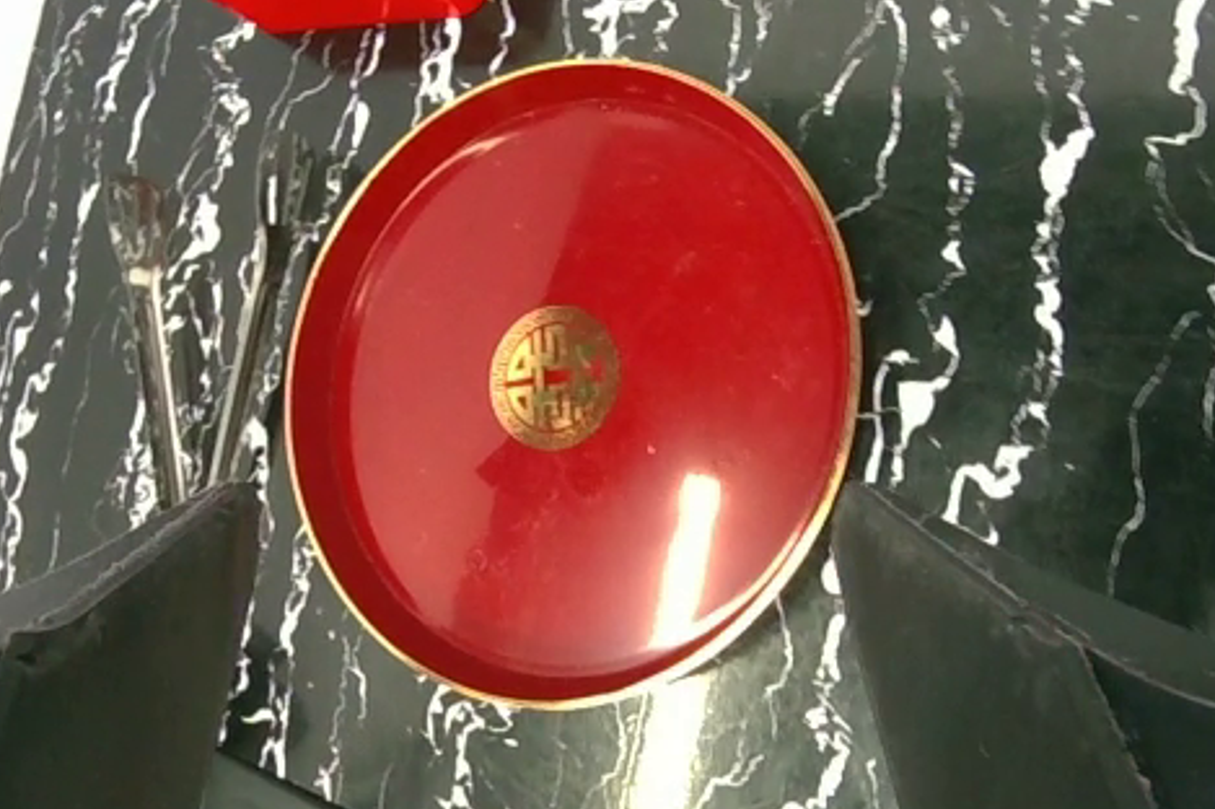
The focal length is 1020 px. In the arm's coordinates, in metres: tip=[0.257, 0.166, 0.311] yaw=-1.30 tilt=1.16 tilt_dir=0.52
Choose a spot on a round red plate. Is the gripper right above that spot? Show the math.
Round red plate: pixel (576, 379)
Where the gripper would land: (922, 570)
Offset right in the picture ≈ -0.149 m
Offset up in the picture ≈ 0.093 m
Picture right, in the arm's axes = (cos(yaw), sin(yaw)) = (cos(-1.30), sin(-1.30)) = (0.267, -0.964)
Picture up, in the arm's axes = (-sin(yaw), cos(yaw)) = (0.964, 0.267)
Move = offset right × picture right + offset up × picture up = -0.149 × (0.267, -0.964) + 0.093 × (0.964, 0.267) = (0.050, 0.168) m
New position = tip + move = (0.257, 0.166) + (0.050, 0.168) = (0.307, 0.334) m
Distance to move = √(0.050² + 0.168²) = 0.175 m
Lined up (within 0.02 m)? 0.175 ≥ 0.02, so no
